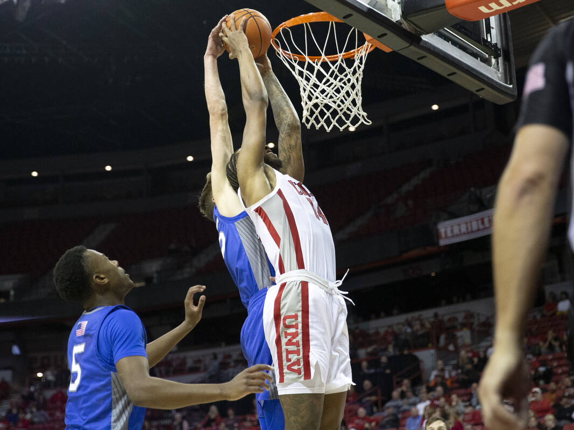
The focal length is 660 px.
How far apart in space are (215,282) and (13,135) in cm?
851

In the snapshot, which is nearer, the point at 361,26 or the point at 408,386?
the point at 361,26

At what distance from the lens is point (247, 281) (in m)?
3.27

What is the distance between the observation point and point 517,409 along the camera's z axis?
1.24 metres

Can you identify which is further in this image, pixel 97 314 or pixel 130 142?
pixel 130 142

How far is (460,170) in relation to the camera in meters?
17.3

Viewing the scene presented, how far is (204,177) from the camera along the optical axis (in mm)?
22676

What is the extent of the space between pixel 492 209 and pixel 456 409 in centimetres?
589

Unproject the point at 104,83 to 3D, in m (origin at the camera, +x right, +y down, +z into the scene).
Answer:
(-4.99, -3.60, 18.04)

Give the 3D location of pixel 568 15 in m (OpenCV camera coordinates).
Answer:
(5.66, -4.02, 13.42)

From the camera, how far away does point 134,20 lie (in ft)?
50.1

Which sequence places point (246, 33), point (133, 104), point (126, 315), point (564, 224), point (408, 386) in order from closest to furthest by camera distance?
point (126, 315), point (246, 33), point (408, 386), point (564, 224), point (133, 104)

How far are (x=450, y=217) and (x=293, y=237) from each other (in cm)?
1305

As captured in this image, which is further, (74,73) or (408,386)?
(74,73)

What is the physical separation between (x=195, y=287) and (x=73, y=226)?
19.2 m

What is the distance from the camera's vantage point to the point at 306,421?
279 centimetres

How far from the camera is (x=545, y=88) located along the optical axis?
130 centimetres

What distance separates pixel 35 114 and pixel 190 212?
17.9 feet

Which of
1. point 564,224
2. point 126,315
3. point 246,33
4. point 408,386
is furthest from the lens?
point 564,224

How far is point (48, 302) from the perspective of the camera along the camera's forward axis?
1888 cm

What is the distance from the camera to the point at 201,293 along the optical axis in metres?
18.4

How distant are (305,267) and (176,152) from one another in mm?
19612

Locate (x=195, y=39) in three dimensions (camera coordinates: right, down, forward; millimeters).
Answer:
(-2218, -4234, 15970)
